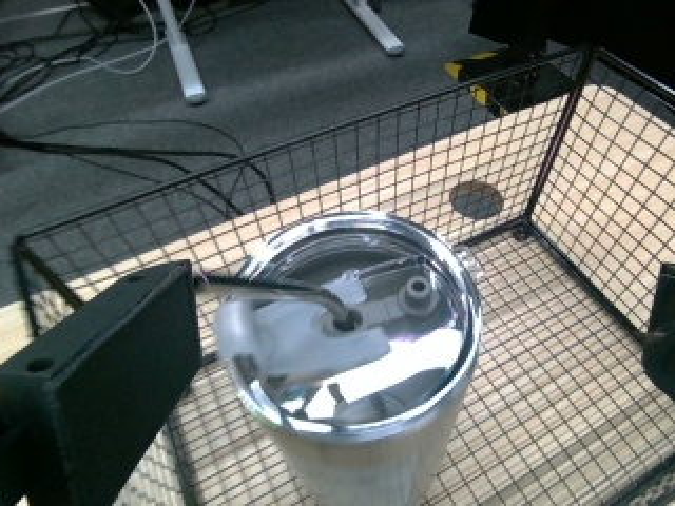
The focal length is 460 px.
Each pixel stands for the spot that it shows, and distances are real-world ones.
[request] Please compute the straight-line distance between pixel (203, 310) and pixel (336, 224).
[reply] About 0.22m.
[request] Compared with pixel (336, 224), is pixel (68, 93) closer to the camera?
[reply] No.
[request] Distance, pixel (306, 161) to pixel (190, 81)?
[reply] About 0.59m.
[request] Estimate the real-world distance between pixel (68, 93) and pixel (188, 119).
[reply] About 0.47m.
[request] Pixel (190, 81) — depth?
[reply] About 1.60m.
